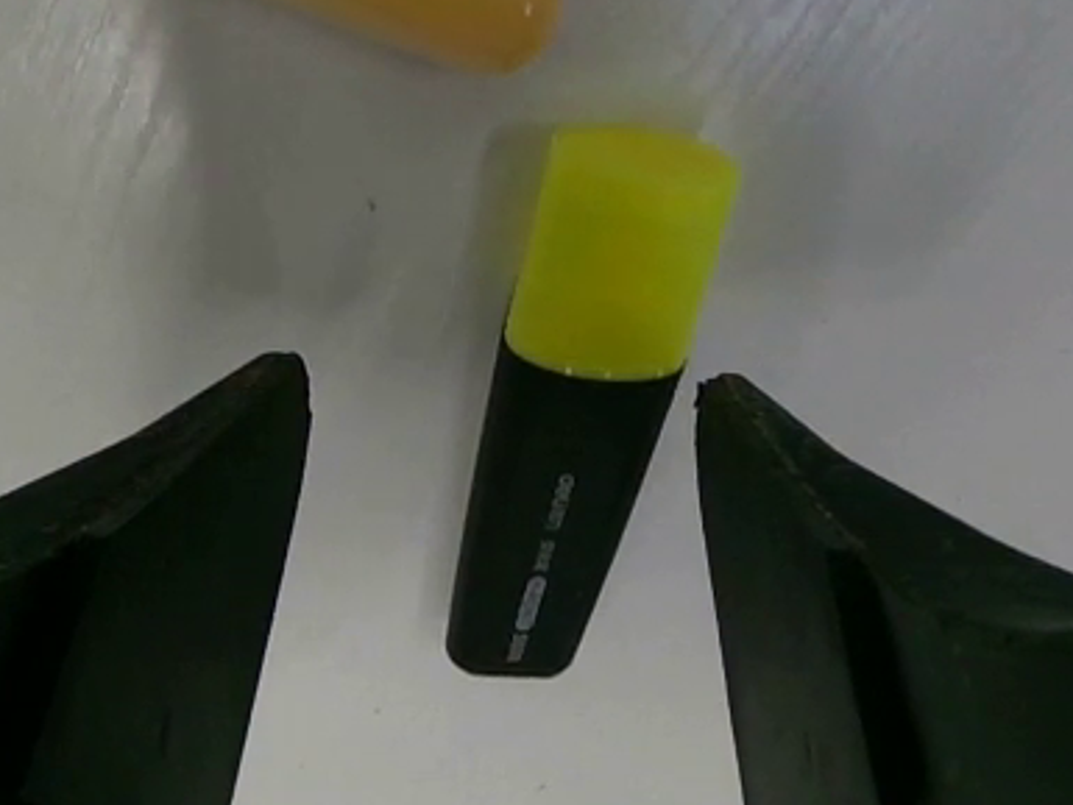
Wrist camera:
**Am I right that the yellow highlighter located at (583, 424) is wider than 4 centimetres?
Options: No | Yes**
No

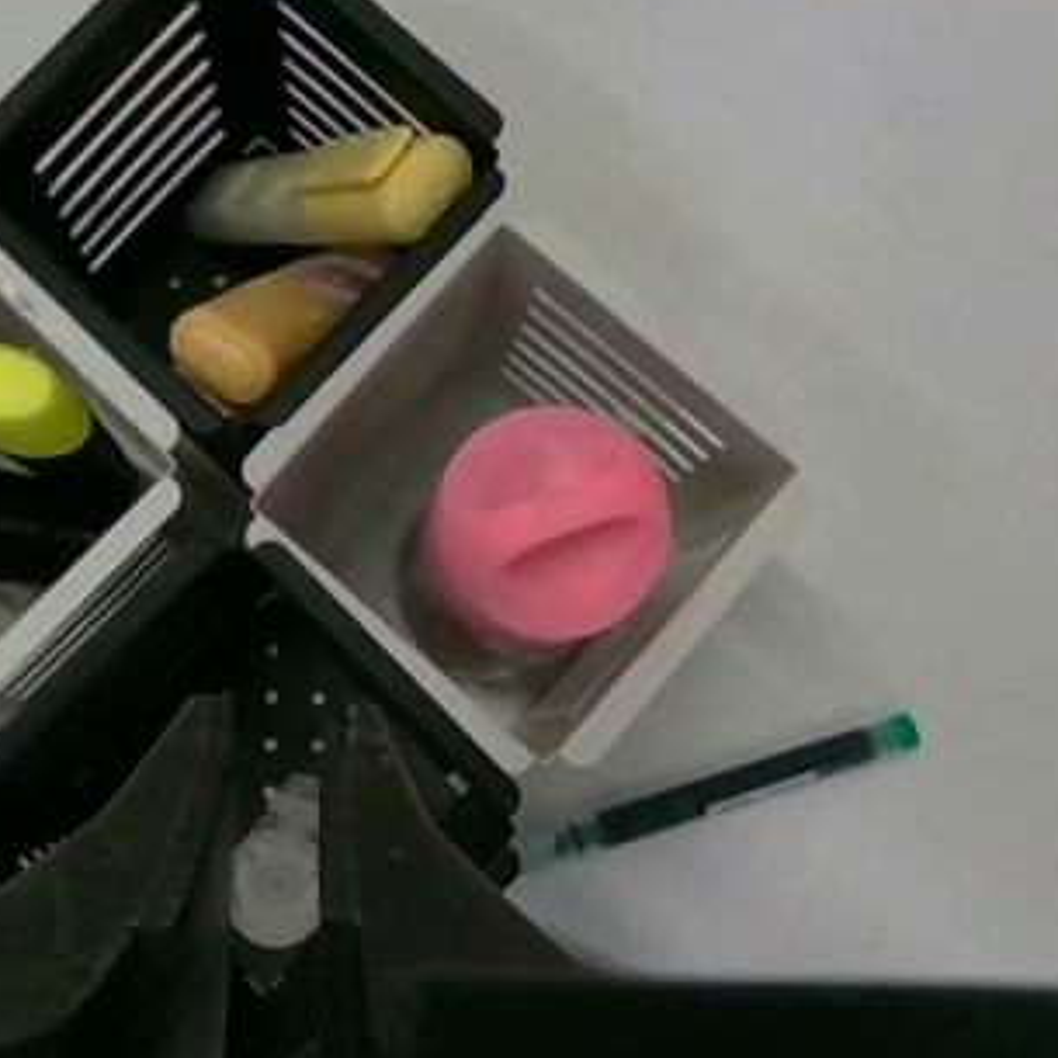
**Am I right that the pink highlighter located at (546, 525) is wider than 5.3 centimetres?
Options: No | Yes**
No

